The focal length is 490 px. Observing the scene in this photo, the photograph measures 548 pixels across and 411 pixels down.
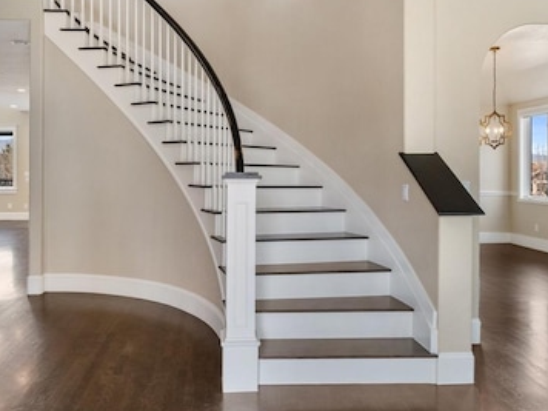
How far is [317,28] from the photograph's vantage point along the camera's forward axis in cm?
448

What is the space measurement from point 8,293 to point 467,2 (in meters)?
4.92

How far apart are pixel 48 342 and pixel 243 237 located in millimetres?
1836

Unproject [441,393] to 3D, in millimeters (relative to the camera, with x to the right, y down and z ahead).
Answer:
(965, 1084, 3050)

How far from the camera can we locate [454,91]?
3397mm

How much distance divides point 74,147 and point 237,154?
250cm

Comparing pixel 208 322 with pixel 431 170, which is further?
pixel 208 322

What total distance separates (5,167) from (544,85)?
11260 mm

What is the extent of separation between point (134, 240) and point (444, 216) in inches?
119

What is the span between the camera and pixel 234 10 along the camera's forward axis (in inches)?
211

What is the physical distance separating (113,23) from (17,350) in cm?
387

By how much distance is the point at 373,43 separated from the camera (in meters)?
3.68

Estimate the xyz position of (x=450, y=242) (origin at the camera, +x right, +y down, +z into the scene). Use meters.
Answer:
(1.07, 0.22, 3.13)

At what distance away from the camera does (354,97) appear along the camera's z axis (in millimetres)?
4017

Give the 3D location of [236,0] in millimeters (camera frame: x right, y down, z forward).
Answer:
(-427, -2307, 5330)

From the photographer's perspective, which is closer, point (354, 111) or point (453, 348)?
point (453, 348)

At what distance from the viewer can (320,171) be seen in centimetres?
462

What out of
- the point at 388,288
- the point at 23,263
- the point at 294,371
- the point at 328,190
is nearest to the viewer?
the point at 294,371

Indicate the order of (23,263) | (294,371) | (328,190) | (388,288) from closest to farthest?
(294,371) < (388,288) < (328,190) < (23,263)

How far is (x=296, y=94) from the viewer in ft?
15.9

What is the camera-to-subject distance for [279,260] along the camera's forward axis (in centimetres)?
380

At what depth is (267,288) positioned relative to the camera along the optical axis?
3.50 m

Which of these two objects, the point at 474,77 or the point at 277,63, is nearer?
the point at 474,77
